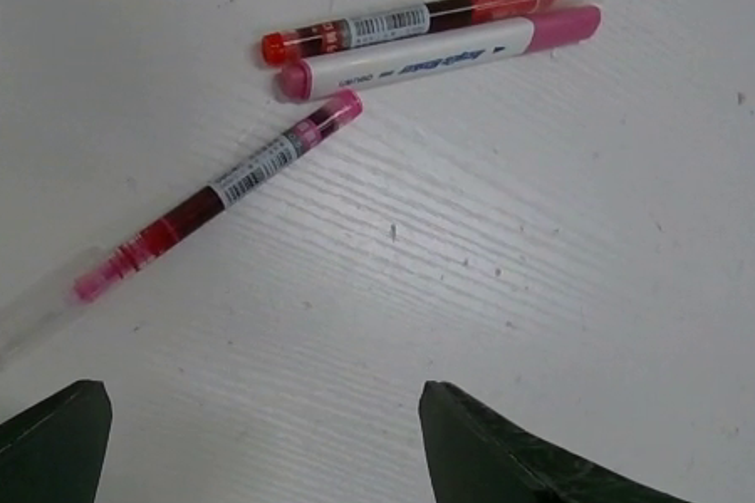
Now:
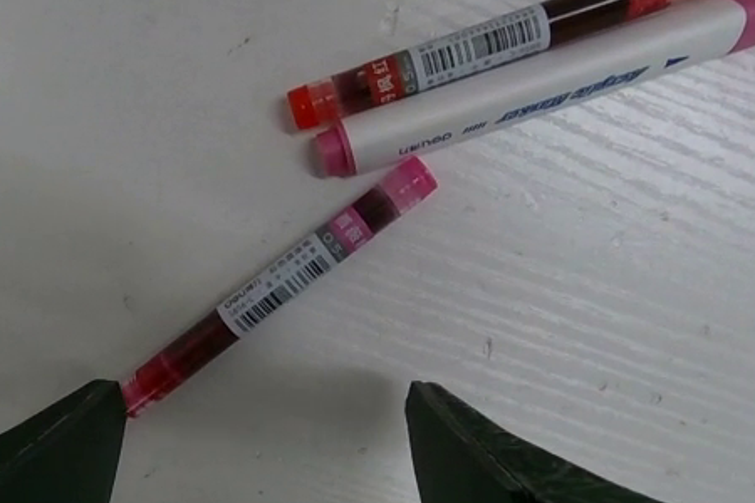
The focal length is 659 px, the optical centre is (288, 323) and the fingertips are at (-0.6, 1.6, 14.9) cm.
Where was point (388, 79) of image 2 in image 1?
[333, 34]
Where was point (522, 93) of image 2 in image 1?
[414, 54]
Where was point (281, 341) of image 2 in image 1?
[252, 214]
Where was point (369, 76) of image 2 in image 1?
[321, 31]
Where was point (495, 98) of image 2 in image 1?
[399, 55]
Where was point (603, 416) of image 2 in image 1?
[467, 283]
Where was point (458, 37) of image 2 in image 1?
[376, 15]
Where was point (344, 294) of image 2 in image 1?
[299, 182]
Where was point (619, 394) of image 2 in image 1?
[476, 267]
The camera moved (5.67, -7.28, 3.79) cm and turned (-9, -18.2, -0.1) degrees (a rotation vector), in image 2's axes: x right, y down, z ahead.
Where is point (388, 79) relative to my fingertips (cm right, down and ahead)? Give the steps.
Same point in image 1: (333, 34)
Lens distortion: small
With the camera's turn undone = (333, 34) rotated by (9, 18.2, 0.1) degrees = (572, -131)
Disparity in y = -131 - 79 = -210 px
Pixels from centre = -131 - 323 = -454 px
Depth = (focal length * move down - pixels from centre * move ahead) / disparity = (659 * (-7.28) - (-454) * 3.79) / (-210) = (-4797.52 - (-1720.66)) / (-210) = -3076.86 / (-210) = 14.7 cm
Right of the camera = (x - centre x) * depth / focal length = (388 - 288) * 14.7 / 659 = 2.2 cm
Down from the camera = (y - centre y) * depth / focal length = (79 - 323) * 14.7 / 659 = -5.4 cm
From the fingertips = (right, down, depth) - fingertips = (2.2, -5.4, 14.7) - (-0.6, 1.6, 14.9) = (2.8, -7.0, -0.2) cm
Would the fingertips close on that exact spot? no
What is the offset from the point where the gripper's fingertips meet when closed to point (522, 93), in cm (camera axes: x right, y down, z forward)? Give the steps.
Same point in image 1: (414, 54)
Lens distortion: small
With the camera's turn undone = (414, 54) rotated by (9, 18.2, 0.1) degrees = (679, -123)
Disparity in y = -123 - 93 = -216 px
Pixels from centre = -123 - 323 = -446 px
Depth = (focal length * move down - pixels from centre * move ahead) / disparity = (659 * (-7.28) - (-446) * 3.79) / (-216) = (-4797.52 - (-1690.34)) / (-216) = -3107.18 / (-216) = 14.4 cm
Right of the camera = (x - centre x) * depth / focal length = (522 - 288) * 14.4 / 659 = 5.1 cm
Down from the camera = (y - centre y) * depth / focal length = (93 - 323) * 14.4 / 659 = -5.0 cm
From the fingertips = (right, down, depth) - fingertips = (5.1, -5.0, 14.4) - (-0.6, 1.6, 14.9) = (5.7, -6.6, -0.5) cm
Would the fingertips close on that exact spot? no
